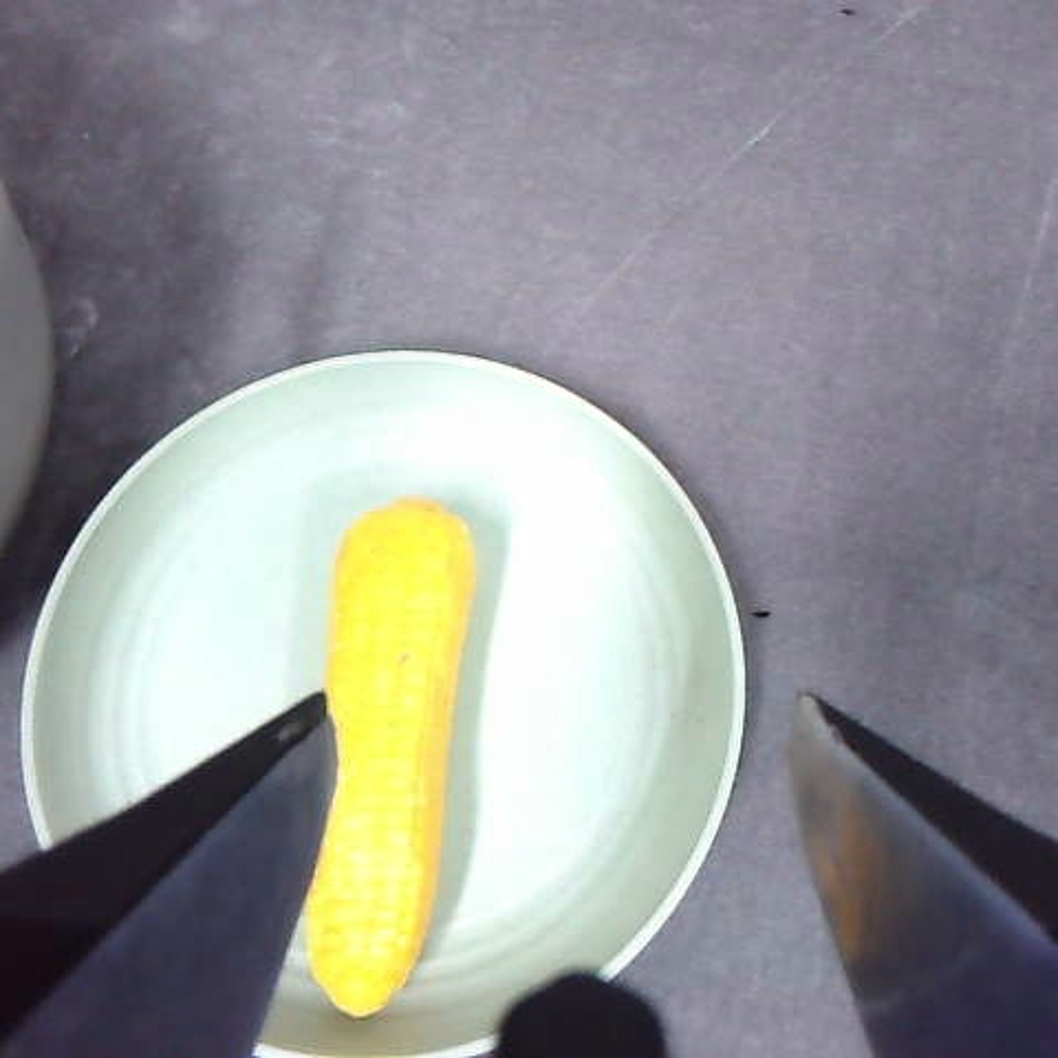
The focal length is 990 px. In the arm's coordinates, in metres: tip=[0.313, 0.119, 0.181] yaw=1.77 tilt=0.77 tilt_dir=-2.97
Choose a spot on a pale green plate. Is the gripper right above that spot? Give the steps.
Pale green plate: at (594, 594)
Spot straight below the gripper: (541, 839)
Gap right in the image ≈ 0.015 m
Gap up in the image ≈ 0.073 m
Image right, in the arm's axes = (cos(yaw), sin(yaw)) = (cos(1.77), sin(1.77)) = (-0.198, 0.980)
Image up, in the arm's axes = (-sin(yaw), cos(yaw)) = (-0.980, -0.198)
Move = gap right × image right + gap up × image up = 0.015 × (-0.198, 0.980) + 0.073 × (-0.980, -0.198) = (-0.075, 0.000) m
New position = tip + move = (0.313, 0.119) + (-0.075, 0.000) = (0.238, 0.119) m
Length of the move = √((-0.075)² + 0.000²) = 0.075 m
Lined up (within 0.02 m)? 0.075 ≥ 0.02, so no
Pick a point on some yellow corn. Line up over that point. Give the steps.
Yellow corn: at (389, 735)
Spot straight below the gripper: (541, 839)
Gap right in the image ≈ -0.041 m
Gap up in the image ≈ 0.023 m
Image right, in the arm's axes = (cos(yaw), sin(yaw)) = (cos(1.77), sin(1.77)) = (-0.198, 0.980)
Image up, in the arm's axes = (-sin(yaw), cos(yaw)) = (-0.980, -0.198)
Move = gap right × image right + gap up × image up = -0.041 × (-0.198, 0.980) + 0.023 × (-0.980, -0.198) = (-0.014, -0.045) m
New position = tip + move = (0.313, 0.119) + (-0.014, -0.045) = (0.299, 0.074) m
Length of the move = √((-0.014)² + (-0.045)²) = 0.047 m
Lined up before the move (within 0.02 m)? 0.047 ≥ 0.02, so no
